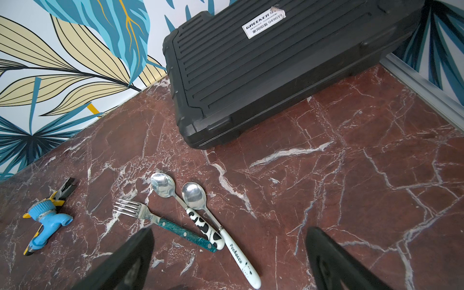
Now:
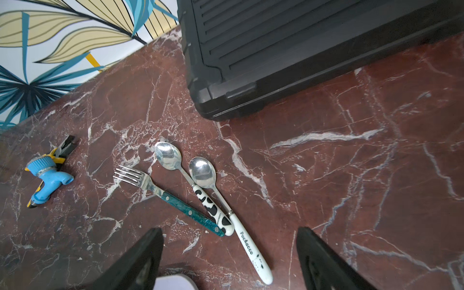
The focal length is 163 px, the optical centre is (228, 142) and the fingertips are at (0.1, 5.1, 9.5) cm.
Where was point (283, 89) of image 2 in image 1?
[252, 118]
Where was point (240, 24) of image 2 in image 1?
[214, 74]
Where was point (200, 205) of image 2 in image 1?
[193, 226]
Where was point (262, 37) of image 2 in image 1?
[231, 83]
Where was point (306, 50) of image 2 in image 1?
[263, 89]
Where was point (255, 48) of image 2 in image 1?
[226, 91]
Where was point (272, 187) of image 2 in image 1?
[254, 200]
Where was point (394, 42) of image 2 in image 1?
[327, 77]
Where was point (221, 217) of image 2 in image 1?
[212, 233]
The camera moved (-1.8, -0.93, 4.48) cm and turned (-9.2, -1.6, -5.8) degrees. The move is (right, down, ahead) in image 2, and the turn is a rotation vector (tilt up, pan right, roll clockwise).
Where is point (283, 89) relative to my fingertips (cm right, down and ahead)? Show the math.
Same point in image 1: (252, 118)
Lens distortion: small
Corrected for the turn = (252, 118) rotated by (9.2, 1.6, 5.8) degrees = (261, 93)
Disparity in x = 261 − 283 = -22 px
Pixels from centre = 261 − 228 = 33 px
Depth = (focal length × move right − pixels from centre × move ahead) / disparity = (163 × (-1.8) − 33 × 4.48) / (-22) = (-293.4 − 147.84) / (-22) = -441.24 / (-22) = 20.1 cm
Right of the camera ≈ 6.8 cm
Down from the camera ≈ -6.1 cm
Offset = (right, down, depth) − fingertips = (6.8, -6.1, 20.1) − (0.1, 5.1, 9.5) = (6.7, -11.2, 10.6) cm
Is that point where the fingertips would close? no
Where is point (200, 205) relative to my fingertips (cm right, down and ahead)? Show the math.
Same point in image 1: (193, 226)
Lens distortion: small, but non-square pixels can throw off triangulation
Depth ≈ 24.7 cm
Right of the camera ≈ -4.2 cm
Down from the camera ≈ 8.9 cm
Offset = (right, down, depth) − fingertips = (-4.2, 8.9, 24.7) − (0.1, 5.1, 9.5) = (-4.3, 3.8, 15.2) cm
Is that point where the fingertips would close? no
